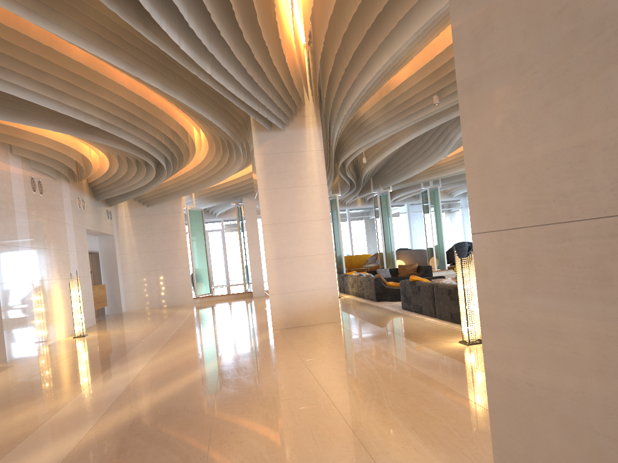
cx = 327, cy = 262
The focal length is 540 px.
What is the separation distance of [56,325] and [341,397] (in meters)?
8.90

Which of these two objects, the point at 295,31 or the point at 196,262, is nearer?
the point at 295,31

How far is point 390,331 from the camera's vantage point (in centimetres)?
801

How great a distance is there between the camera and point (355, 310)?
37.4ft

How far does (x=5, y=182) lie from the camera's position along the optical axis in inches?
372

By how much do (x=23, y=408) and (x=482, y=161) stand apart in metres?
5.69

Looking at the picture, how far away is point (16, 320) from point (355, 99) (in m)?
6.93

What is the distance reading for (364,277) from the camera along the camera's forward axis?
13.5 meters

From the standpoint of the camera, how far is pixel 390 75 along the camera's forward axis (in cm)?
812

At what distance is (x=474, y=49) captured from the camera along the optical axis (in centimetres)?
116

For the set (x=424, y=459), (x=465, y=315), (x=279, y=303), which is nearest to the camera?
(x=424, y=459)

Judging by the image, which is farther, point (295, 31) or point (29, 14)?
point (295, 31)

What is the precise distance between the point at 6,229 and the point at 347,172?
9295mm

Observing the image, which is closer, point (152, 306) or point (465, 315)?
point (465, 315)

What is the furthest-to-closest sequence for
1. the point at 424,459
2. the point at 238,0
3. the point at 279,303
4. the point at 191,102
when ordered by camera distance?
the point at 279,303 > the point at 191,102 > the point at 238,0 > the point at 424,459

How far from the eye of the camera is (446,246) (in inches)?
1115

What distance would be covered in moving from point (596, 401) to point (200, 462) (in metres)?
3.02

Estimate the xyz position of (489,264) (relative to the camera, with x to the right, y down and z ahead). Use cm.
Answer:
(36, 1, 119)

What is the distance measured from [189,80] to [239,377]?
408 centimetres

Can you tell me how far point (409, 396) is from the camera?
4.41 metres

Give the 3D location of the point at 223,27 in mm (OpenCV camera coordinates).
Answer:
(-1123, -2542, 5785)

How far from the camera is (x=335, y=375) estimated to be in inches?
214

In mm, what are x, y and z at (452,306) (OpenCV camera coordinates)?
(1871, 660, 7984)
